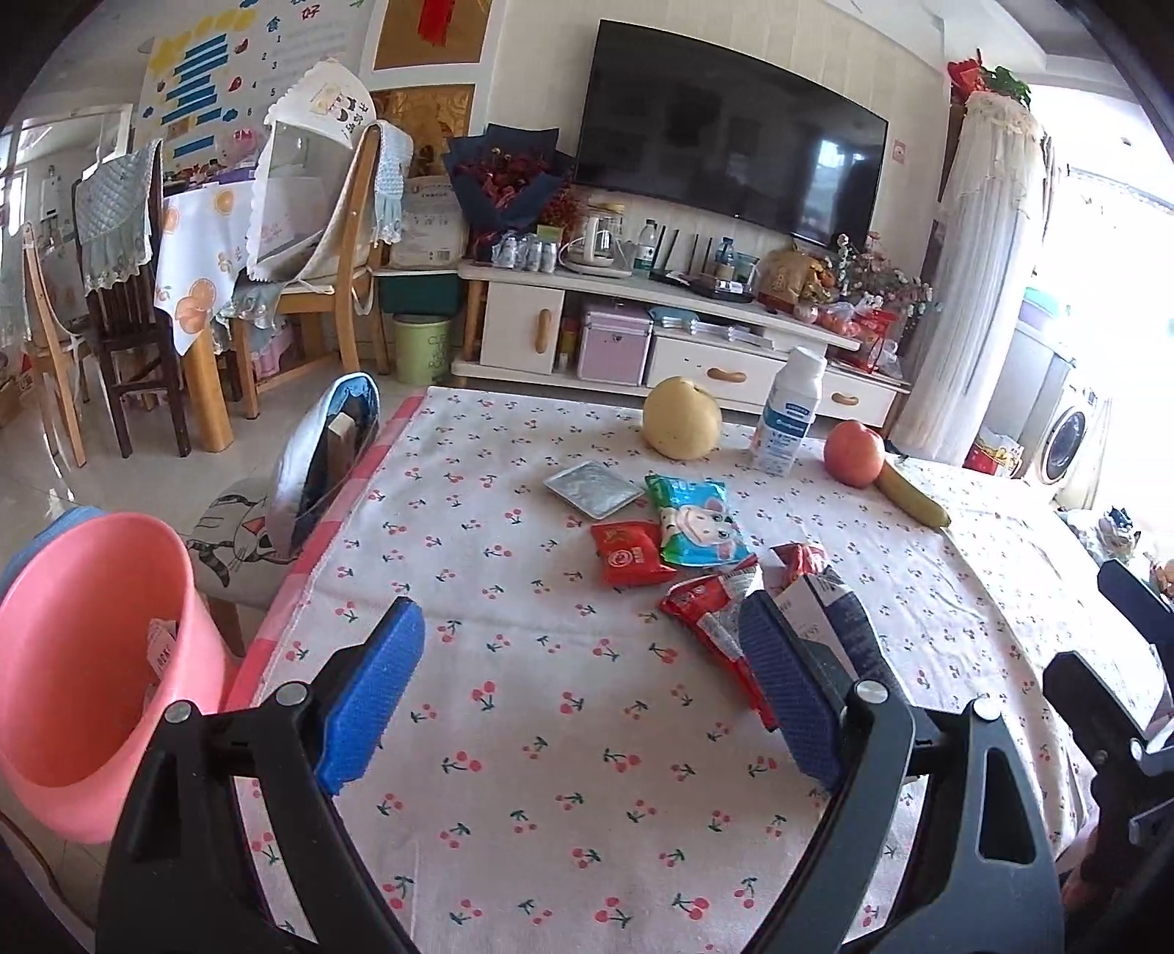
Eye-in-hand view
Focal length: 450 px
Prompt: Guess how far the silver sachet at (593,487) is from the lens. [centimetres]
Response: Somewhere near 37.0 centimetres.

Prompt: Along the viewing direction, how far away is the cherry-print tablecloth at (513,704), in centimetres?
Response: Its depth is about 21.1 centimetres.

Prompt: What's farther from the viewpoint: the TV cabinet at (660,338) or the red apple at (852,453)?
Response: The TV cabinet is deeper.

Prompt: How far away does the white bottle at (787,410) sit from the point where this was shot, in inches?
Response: I'd say 16.4 inches.

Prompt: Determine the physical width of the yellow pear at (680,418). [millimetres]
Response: Close to 78 millimetres.

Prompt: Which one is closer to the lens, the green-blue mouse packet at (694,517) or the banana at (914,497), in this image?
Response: That would be the green-blue mouse packet.

